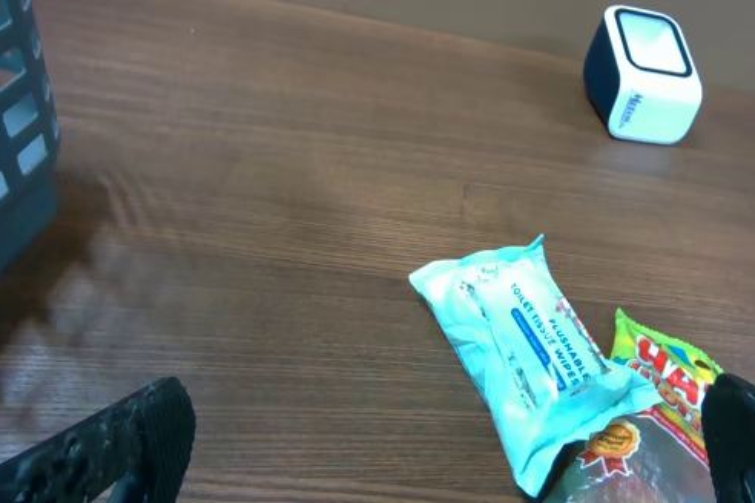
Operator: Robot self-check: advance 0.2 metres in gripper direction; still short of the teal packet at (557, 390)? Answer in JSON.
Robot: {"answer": false}
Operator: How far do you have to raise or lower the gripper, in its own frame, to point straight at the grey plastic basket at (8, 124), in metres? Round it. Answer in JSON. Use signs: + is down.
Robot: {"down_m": -0.02}
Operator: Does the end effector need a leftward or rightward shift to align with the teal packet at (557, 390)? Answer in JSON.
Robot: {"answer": "right"}
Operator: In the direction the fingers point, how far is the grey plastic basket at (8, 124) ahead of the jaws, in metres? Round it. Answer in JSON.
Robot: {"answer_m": 0.14}
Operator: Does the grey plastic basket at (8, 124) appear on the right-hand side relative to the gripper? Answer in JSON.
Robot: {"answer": false}
